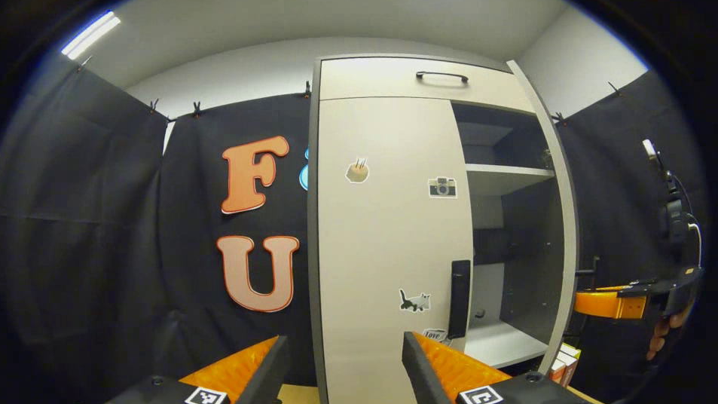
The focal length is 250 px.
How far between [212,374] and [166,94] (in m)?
2.45

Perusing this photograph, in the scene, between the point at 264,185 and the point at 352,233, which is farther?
the point at 264,185

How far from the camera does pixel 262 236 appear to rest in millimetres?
831

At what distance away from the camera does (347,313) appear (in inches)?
14.00

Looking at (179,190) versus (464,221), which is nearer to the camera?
(464,221)

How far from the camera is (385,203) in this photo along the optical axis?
1.277 feet

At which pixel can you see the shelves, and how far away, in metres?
(505, 172), 0.435 metres

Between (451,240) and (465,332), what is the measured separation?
17.5 centimetres

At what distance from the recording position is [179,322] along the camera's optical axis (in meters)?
0.65

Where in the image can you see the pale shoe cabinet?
(389, 77)

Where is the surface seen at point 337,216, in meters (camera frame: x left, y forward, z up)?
(0.034, 0.390, -0.027)

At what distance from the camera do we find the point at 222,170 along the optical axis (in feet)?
2.87

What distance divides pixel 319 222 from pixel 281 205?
20.18 inches

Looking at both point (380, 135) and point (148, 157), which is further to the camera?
point (148, 157)

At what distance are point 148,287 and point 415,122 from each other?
1029 millimetres

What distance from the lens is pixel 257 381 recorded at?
7.2cm

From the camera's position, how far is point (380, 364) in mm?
335

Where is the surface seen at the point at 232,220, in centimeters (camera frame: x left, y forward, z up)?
(48.9, 84.0, -7.1)

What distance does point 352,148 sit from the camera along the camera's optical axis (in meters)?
0.41
